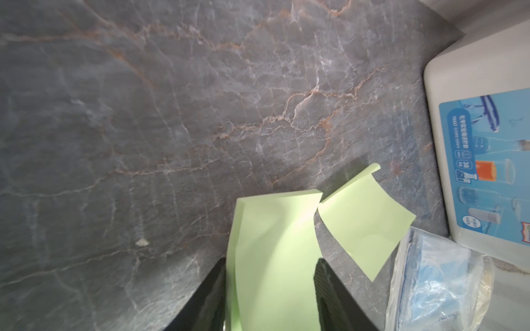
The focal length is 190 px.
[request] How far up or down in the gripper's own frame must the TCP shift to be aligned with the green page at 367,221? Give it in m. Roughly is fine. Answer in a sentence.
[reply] You'd move 0.03 m down.
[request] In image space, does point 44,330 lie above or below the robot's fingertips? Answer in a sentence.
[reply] Point 44,330 appears below the robot's fingertips in the picture.
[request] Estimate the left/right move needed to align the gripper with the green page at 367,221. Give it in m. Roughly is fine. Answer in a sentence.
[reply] My estimate is 0.09 m to the right.
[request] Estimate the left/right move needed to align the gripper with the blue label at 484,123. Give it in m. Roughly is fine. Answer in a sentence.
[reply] My estimate is 0.24 m to the right.
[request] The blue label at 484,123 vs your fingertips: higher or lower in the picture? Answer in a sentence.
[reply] In the picture, the blue label at 484,123 appears higher than the fingertips.
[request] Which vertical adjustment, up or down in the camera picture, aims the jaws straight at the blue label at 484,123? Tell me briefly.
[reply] Looks like up.
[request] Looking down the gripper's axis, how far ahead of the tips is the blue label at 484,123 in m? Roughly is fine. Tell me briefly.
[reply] The blue label at 484,123: 0.14 m.
